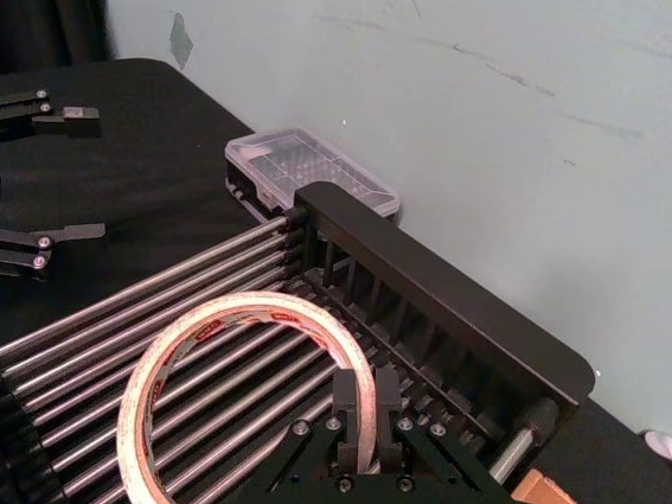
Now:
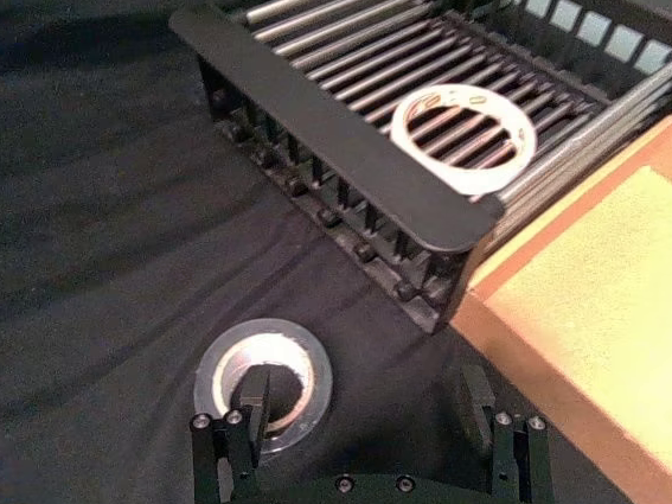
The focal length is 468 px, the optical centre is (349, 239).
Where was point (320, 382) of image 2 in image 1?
out of view
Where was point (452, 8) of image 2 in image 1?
[311, 267]
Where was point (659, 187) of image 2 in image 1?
out of view
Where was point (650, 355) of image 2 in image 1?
out of view
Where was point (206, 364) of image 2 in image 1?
out of view
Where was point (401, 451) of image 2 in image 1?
out of view
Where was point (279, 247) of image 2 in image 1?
out of view
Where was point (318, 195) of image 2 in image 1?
out of view
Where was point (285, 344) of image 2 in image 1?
out of view
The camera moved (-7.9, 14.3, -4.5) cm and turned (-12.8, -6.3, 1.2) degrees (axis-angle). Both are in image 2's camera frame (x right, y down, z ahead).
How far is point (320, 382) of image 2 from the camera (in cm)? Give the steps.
In image 1: out of view, so can't triangulate
Depth by eye ~ 20.2 cm
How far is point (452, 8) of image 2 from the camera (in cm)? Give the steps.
In image 1: (311, 267)
Lens distortion: small
Without the rotation = (311, 267) rotated by (12.8, 6.3, -1.2) degrees = (362, 162)
Disparity in y = 162 - 8 = 154 px
Pixels from centre = 162 - 239 = -77 px
Depth = (focal length * move down - pixels from centre * move ahead) / disparity = (468 * 14.3 - (-77) * (-4.5)) / 154 = (6692.4 - 346.5) / 154 = 6345.9 / 154 = 41.2 cm
